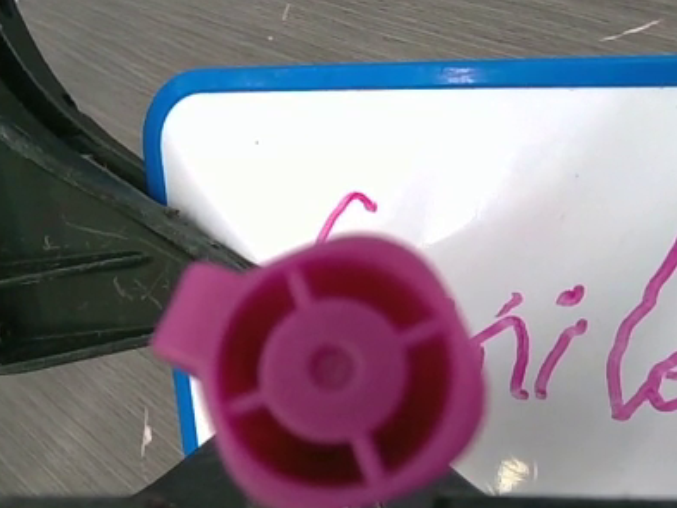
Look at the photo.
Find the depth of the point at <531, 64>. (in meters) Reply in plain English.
The z-distance from the camera to the point at <531, 64> is 0.139 m.
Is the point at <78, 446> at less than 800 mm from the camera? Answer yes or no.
Yes.
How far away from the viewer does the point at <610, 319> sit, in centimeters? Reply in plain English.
Measured from the camera, the point at <610, 319> is 14.5 cm away.
